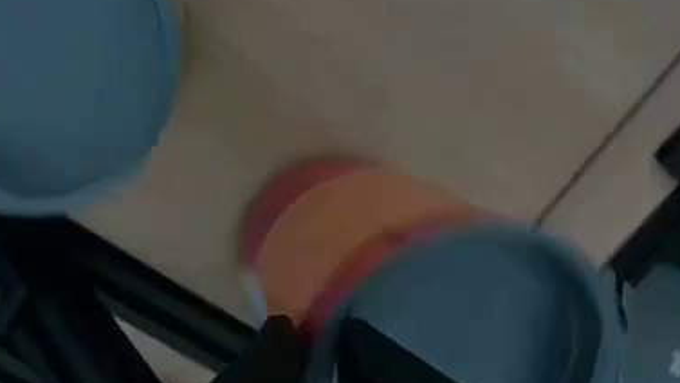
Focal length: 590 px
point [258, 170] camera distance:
18.6 centimetres
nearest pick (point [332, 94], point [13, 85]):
point [13, 85]
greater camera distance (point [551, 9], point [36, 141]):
point [551, 9]
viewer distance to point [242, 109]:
18.0 centimetres
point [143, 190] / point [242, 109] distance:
4.1 centimetres
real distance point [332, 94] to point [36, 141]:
9.3 centimetres
